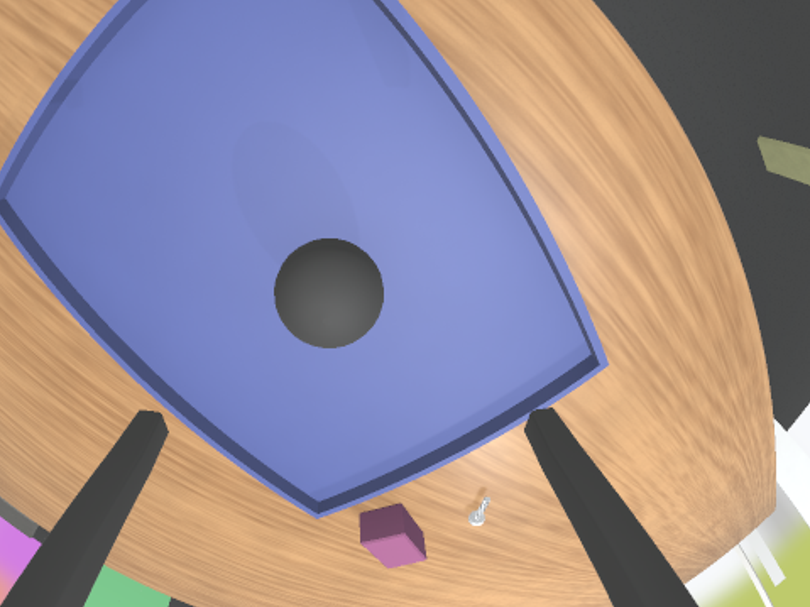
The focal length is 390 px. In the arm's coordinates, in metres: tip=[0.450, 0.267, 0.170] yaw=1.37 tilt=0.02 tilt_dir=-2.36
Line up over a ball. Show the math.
Ball: pixel (328, 293)
Going straight down, the gripper lands at: (348, 311)
Offset right in the picture ≈ -0.006 m
Offset up in the picture ≈ 0.027 m
Picture right, in the arm's axes = (cos(yaw), sin(yaw)) = (cos(1.37), sin(1.37)) = (0.199, 0.980)
Picture up, in the arm's axes = (-sin(yaw), cos(yaw)) = (-0.980, 0.199)
Move = offset right * picture right + offset up * picture up = -0.006 * (0.199, 0.980) + 0.027 * (-0.980, 0.199) = (-0.028, -0.001) m
New position = tip + move = (0.450, 0.267) + (-0.028, -0.001) = (0.422, 0.266) m
Distance to move = sqrt((-0.028)^2 + (-0.001)^2) = 0.028 m
Lined up to begin with (within 0.02 m)? 0.028 >= 0.02, so no
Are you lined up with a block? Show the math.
Block: pixel (393, 536)
Going straight down, the gripper lands at: (348, 311)
Offset right in the picture ≈ 0.028 m
Offset up in the picture ≈ -0.153 m
Picture right, in the arm's axes = (cos(yaw), sin(yaw)) = (cos(1.37), sin(1.37)) = (0.199, 0.980)
Picture up, in the arm's axes = (-sin(yaw), cos(yaw)) = (-0.980, 0.199)
Move = offset right * picture right + offset up * picture up = 0.028 * (0.199, 0.980) + (-0.153) * (-0.980, 0.199) = (0.156, -0.003) m
New position = tip + move = (0.450, 0.267) + (0.156, -0.003) = (0.606, 0.264) m
Distance to move = sqrt(0.156^2 + (-0.003)^2) = 0.156 m
Lined up (within 0.02 m)? 0.156 >= 0.02, so no
